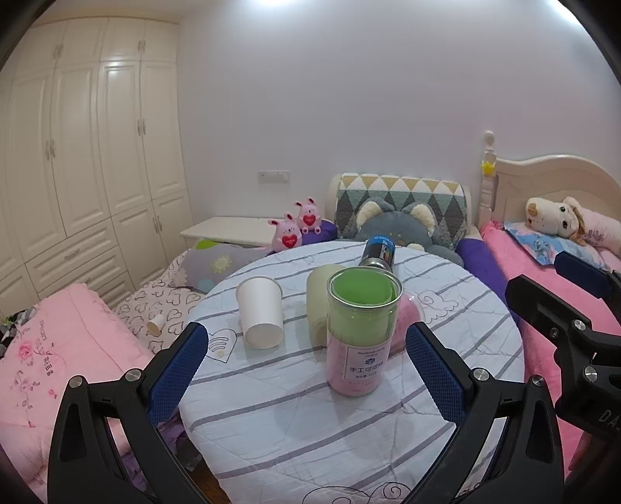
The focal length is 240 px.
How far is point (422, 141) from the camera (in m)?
1.069
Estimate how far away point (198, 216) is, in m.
2.059
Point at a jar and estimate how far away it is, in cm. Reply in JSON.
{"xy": [362, 333], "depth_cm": 19.2}
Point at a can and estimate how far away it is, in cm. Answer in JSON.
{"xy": [379, 252], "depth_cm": 42.5}
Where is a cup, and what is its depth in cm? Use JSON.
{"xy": [260, 312], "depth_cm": 30.4}
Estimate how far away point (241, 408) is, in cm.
22.1
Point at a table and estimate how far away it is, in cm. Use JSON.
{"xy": [311, 427], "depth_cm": 20.1}
